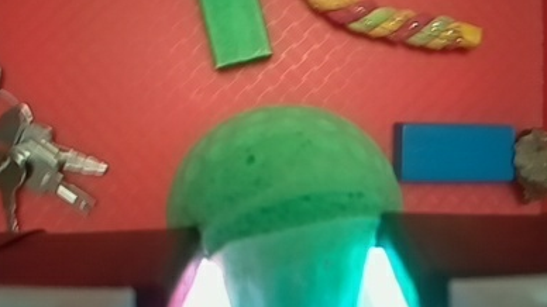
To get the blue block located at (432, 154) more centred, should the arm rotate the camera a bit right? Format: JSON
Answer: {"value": "yes"}
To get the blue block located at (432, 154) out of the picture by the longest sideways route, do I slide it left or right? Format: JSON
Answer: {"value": "left"}
